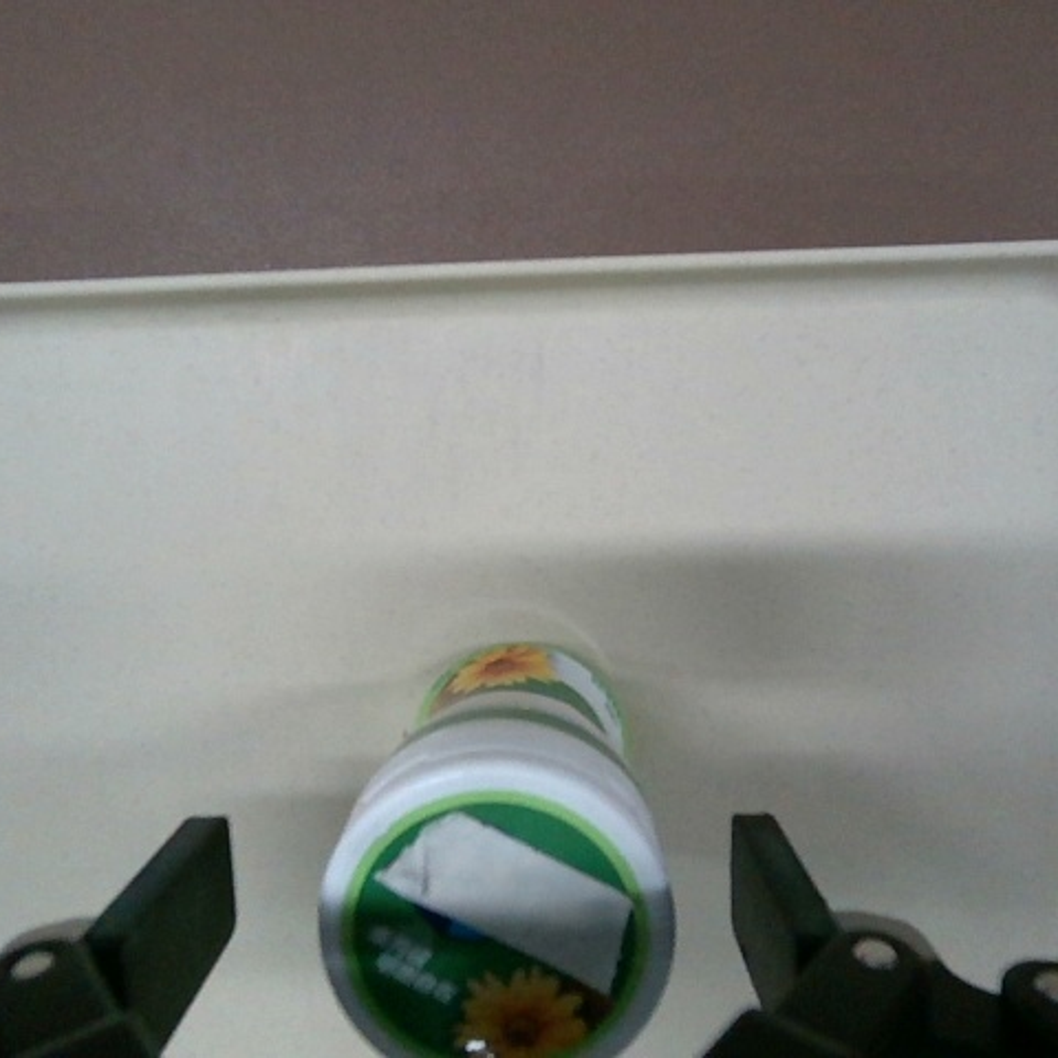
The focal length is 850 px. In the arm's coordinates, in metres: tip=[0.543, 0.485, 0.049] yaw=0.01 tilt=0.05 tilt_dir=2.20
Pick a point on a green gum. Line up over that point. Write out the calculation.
Green gum: at (503, 893)
Spot straight below the gripper: (486, 821)
Gap right in the image ≈ 0.005 m
Gap up in the image ≈ 0.001 m
Image right, in the arm's axes = (cos(yaw), sin(yaw)) = (cos(0.01), sin(0.01)) = (1.000, 0.010)
Image up, in the arm's axes = (-sin(yaw), cos(yaw)) = (-0.010, 1.000)
Move = gap right × image right + gap up × image up = 0.005 × (1.000, 0.010) + 0.001 × (-0.010, 1.000) = (0.005, 0.001) m
New position = tip + move = (0.543, 0.485) + (0.005, 0.001) = (0.548, 0.486) m
Length of the move = √(0.005² + 0.001²) = 0.005 m
Lined up before moving (within 0.02 m)? 0.005 < 0.02, so yes
